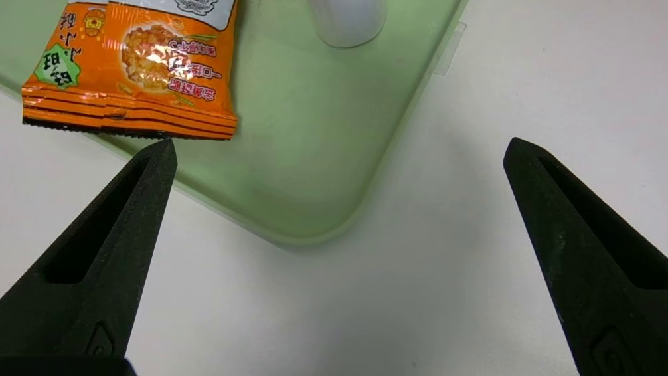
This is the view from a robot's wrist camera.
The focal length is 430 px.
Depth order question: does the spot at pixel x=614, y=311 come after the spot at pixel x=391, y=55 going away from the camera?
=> no
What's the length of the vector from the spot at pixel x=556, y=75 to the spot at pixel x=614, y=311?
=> Measured point to point, the spot at pixel x=556, y=75 and the spot at pixel x=614, y=311 are 16 centimetres apart.
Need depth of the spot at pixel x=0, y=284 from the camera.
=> The depth of the spot at pixel x=0, y=284 is 23 centimetres.
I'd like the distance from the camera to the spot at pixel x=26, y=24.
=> The depth at the spot at pixel x=26, y=24 is 27 centimetres.
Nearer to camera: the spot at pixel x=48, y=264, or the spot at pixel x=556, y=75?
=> Of the two, the spot at pixel x=48, y=264 and the spot at pixel x=556, y=75, the one nearest the camera is the spot at pixel x=48, y=264.
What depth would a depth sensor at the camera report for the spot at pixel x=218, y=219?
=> The estimated depth of the spot at pixel x=218, y=219 from the camera is 22 centimetres.
